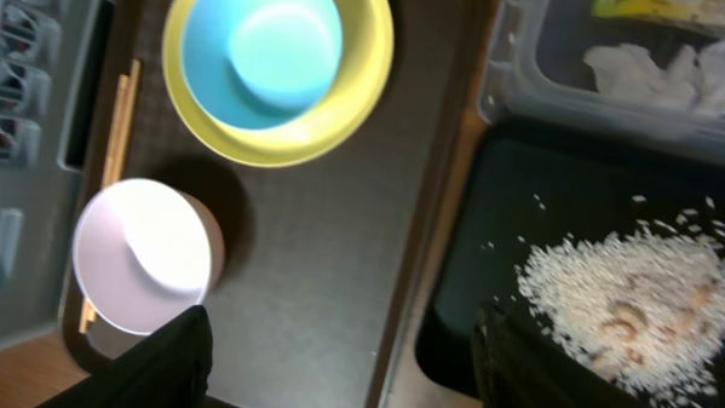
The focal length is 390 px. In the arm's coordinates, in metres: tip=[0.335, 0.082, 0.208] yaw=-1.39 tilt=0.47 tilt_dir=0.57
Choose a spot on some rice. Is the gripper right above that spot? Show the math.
Rice: at (619, 288)
Where the gripper would land: (387, 240)
Offset right in the image ~ 0.162 m
Offset up in the image ~ -0.029 m
Image right, in the arm's axes = (cos(yaw), sin(yaw)) = (cos(-1.39), sin(-1.39)) = (0.180, -0.984)
Image up, in the arm's axes = (-sin(yaw), cos(yaw)) = (0.984, 0.180)
Move = offset right * image right + offset up * image up = 0.162 * (0.180, -0.984) + (-0.029) * (0.984, 0.180) = (0.001, -0.165) m
Goal = tip + move = (0.335, 0.082) + (0.001, -0.165) = (0.336, -0.083) m
Length of the move = sqrt(0.001**2 + (-0.165)**2) = 0.165 m
Lined up (within 0.02 m)? 0.165 >= 0.02, so no
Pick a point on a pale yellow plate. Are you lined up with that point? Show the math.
Pale yellow plate: at (280, 147)
Where the gripper would land: (387, 240)
Offset right in the image ~ -0.086 m
Offset up in the image ~ 0.075 m
Image right, in the arm's axes = (cos(yaw), sin(yaw)) = (cos(-1.39), sin(-1.39)) = (0.180, -0.984)
Image up, in the arm's axes = (-sin(yaw), cos(yaw)) = (0.984, 0.180)
Move = offset right * image right + offset up * image up = -0.086 * (0.180, -0.984) + 0.075 * (0.984, 0.180) = (0.058, 0.098) m
Goal = tip + move = (0.335, 0.082) + (0.058, 0.098) = (0.393, 0.180) m
Length of the move = sqrt(0.058**2 + 0.098**2) = 0.114 m
Lined up (within 0.02 m)? 0.114 >= 0.02, so no
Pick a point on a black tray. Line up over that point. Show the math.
Black tray: at (326, 224)
Where the gripper would land: (387, 240)
Offset right in the image ~ -0.050 m
Offset up in the image ~ 0.012 m
Image right, in the arm's axes = (cos(yaw), sin(yaw)) = (cos(-1.39), sin(-1.39)) = (0.180, -0.984)
Image up, in the arm's axes = (-sin(yaw), cos(yaw)) = (0.984, 0.180)
Move = offset right * image right + offset up * image up = -0.050 * (0.180, -0.984) + 0.012 * (0.984, 0.180) = (0.003, 0.051) m
Goal = tip + move = (0.335, 0.082) + (0.003, 0.051) = (0.338, 0.133) m
Length of the move = sqrt(0.003**2 + 0.051**2) = 0.051 m
Lined up before moving (within 0.02 m)? 0.051 >= 0.02, so no
